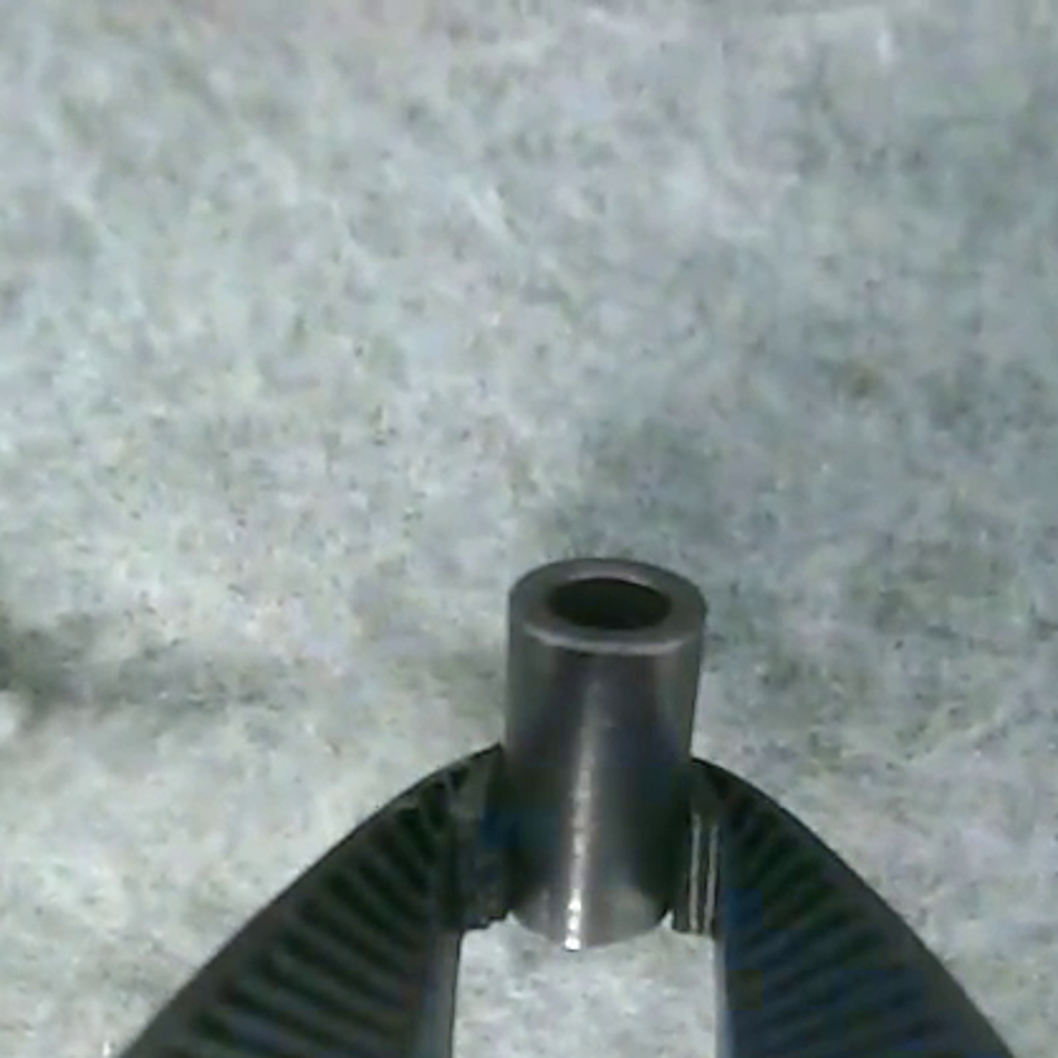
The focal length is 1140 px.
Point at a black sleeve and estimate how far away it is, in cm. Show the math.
Pixel: (604, 733)
Edge pixels: (594, 946), (609, 560)
Span in the image = √((609 − 594)² + (946 − 560)²) = 386 px
Physical span ≈ 3.9 cm
Distance = focal length × physical span / span in the image = 1140 × 3.9 / 386 = 11.5 cm
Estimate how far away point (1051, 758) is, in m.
0.138
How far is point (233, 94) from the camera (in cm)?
11.8
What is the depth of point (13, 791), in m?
0.144
